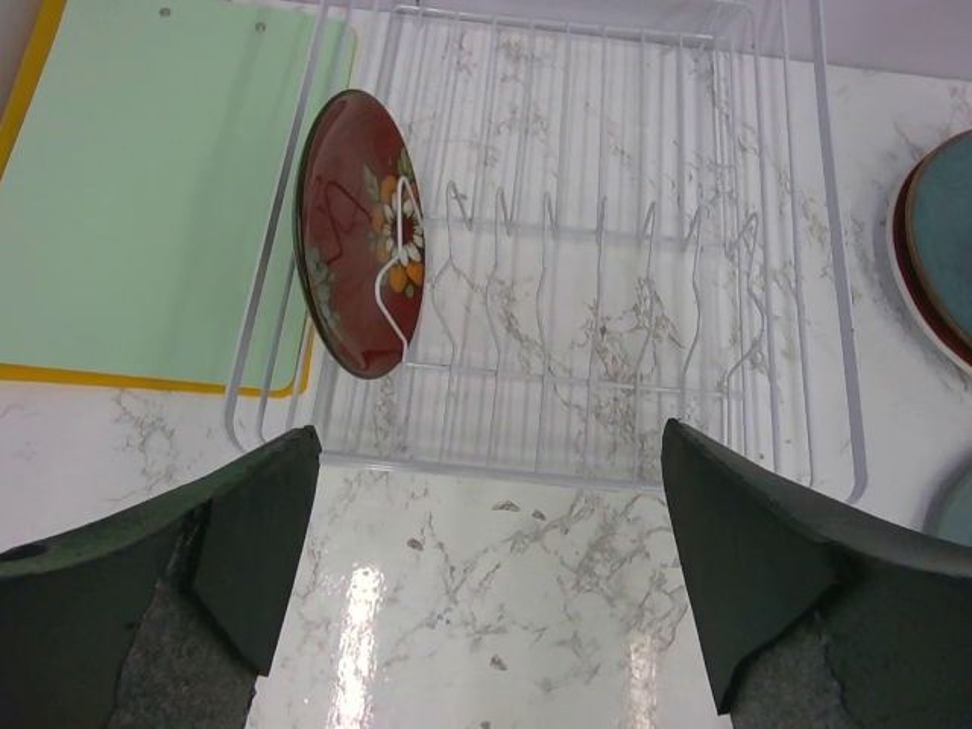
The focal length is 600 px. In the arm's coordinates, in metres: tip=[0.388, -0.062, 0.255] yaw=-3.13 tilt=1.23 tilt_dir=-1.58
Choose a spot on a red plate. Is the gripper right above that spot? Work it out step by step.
Red plate: pixel (356, 158)
Spot straight below the gripper: (475, 529)
Gap right in the image ≈ -0.070 m
Gap up in the image ≈ 0.193 m
Image right, in the arm's axes = (cos(yaw), sin(yaw)) = (cos(-3.13), sin(-3.13)) = (-1.000, -0.012)
Image up, in the arm's axes = (-sin(yaw), cos(yaw)) = (0.012, -1.000)
Move = gap right · image right + gap up · image up = -0.070 · (-1.000, -0.012) + 0.193 · (0.012, -1.000) = (0.072, -0.192) m
New position = tip + move = (0.388, -0.062) + (0.072, -0.192) = (0.460, -0.254) m
Length of the move = √(0.072² + (-0.192)²) = 0.205 m
Lined up (within 0.02 m)? 0.205 ≥ 0.02, so no
